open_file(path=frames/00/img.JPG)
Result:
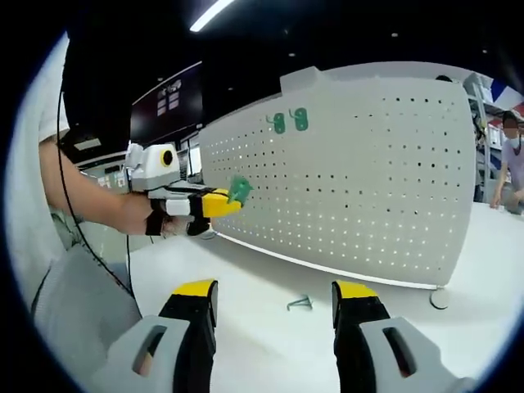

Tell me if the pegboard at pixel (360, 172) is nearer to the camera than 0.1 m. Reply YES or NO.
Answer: NO
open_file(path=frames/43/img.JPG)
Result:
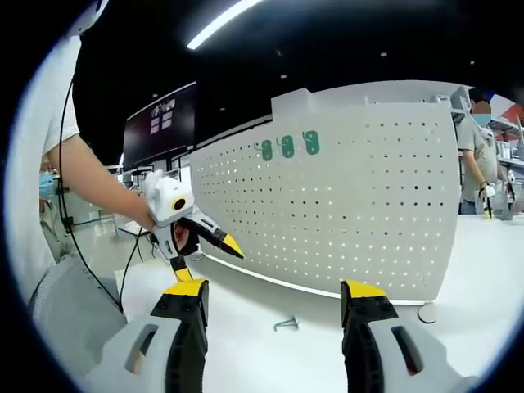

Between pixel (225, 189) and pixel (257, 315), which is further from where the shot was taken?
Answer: Pixel (225, 189) is the more distant one.
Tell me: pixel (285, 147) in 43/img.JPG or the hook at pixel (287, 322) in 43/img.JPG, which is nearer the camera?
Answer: The hook at pixel (287, 322) in 43/img.JPG is nearer.
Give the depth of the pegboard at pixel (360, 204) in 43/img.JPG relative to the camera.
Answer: The pegboard at pixel (360, 204) in 43/img.JPG sits about 0.267 m away.
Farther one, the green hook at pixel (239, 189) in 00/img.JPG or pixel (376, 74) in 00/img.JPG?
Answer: Looks like pixel (376, 74) in 00/img.JPG.
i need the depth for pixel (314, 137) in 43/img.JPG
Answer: It's 0.293 m away.
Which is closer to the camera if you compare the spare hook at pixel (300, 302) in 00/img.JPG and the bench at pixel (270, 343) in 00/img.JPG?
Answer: The bench is closer.
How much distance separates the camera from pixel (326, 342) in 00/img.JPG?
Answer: Roughly 0.175 m from the viewpoint.
